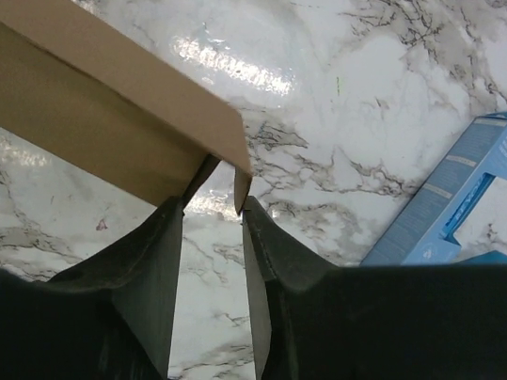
Input: In which horizontal direction in the image should the gripper be moved to increase its clearance from the cardboard at pixel (x=109, y=117)?
[A] left [B] right
Output: B
Input: In a straight line, is the box at pixel (x=485, y=153) within 15 cm of where the gripper's fingertips are?
[A] No [B] Yes
Output: A
Input: For the cardboard at pixel (x=109, y=117) to reach the box at pixel (x=485, y=153), which depth direction relative to the camera is needed: farther or closer?
[A] farther [B] closer
Output: A
